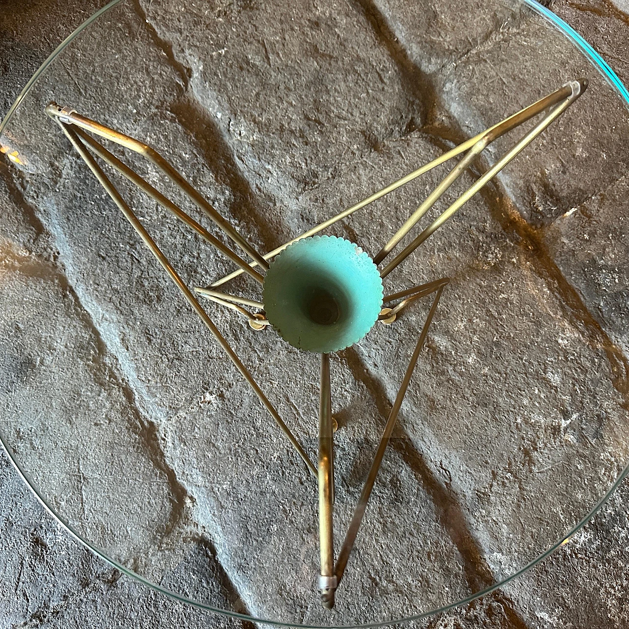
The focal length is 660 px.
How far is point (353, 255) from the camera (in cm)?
57.3
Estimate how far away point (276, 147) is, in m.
0.715
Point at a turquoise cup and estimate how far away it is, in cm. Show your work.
Position in the image: (323, 294)
Endpoints: (265, 307), (381, 280)
Apparent size = sqrt((381 - 265)**2 + (307 - 280)**2) = 119 px
Real size ~ 10.4 cm
Depth = focal length * real size / apparent size = 660 * 10.4 / 119 = 57.7 cm
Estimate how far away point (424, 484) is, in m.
0.639
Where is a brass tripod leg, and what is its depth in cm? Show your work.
Position in the image: (382, 448)
Endpoints: (337, 584), (443, 284)
Apparent size = sqrt((443 - 337)**2 + (584 - 284)**2) = 318 px
Real size ~ 30.7 cm
Depth = focal length * real size / apparent size = 660 * 30.7 / 318 = 63.7 cm
